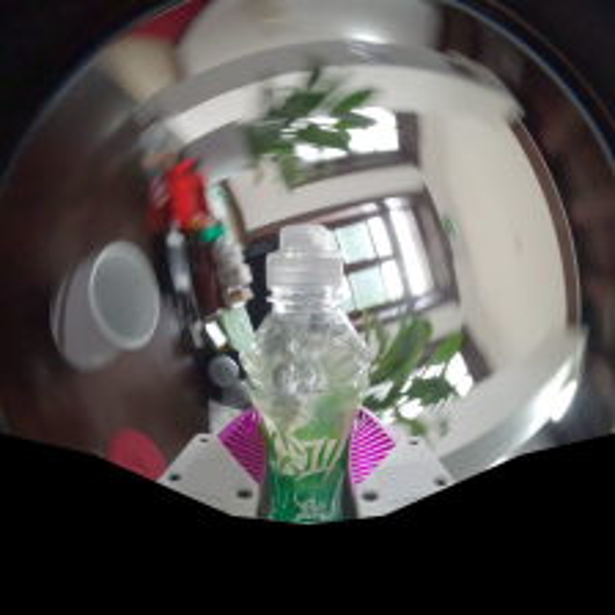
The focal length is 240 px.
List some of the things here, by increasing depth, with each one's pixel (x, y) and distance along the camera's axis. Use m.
1. red bottle: [179, 179]; 0.374 m
2. green potted plant: [317, 113]; 0.439 m
3. green potted plant: [402, 374]; 0.564 m
4. window: [393, 135]; 2.726 m
5. window: [396, 253]; 3.355 m

